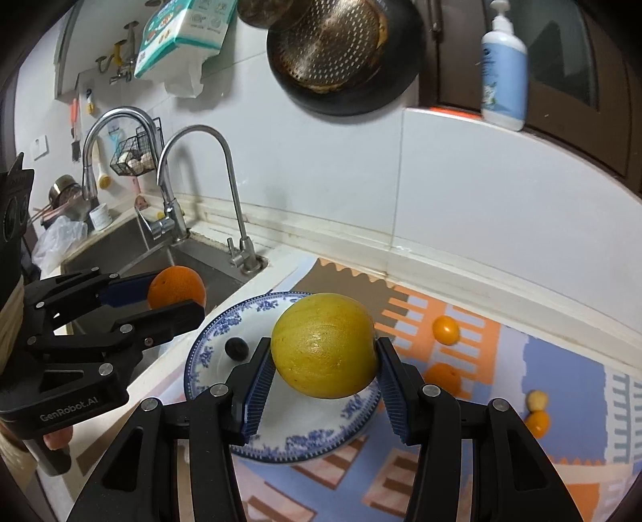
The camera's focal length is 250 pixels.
**If I drag the yellow-green round fruit seen at column 324, row 345 straight toward the small orange fruit seen at column 445, row 329, which way does it move in the image, right or left?**
right

**To carry something from the small orange fruit seen at column 445, row 329 over to the yellow-green round fruit seen at column 324, row 345, which direction in the camera image does the arm travel, right or left?**
left

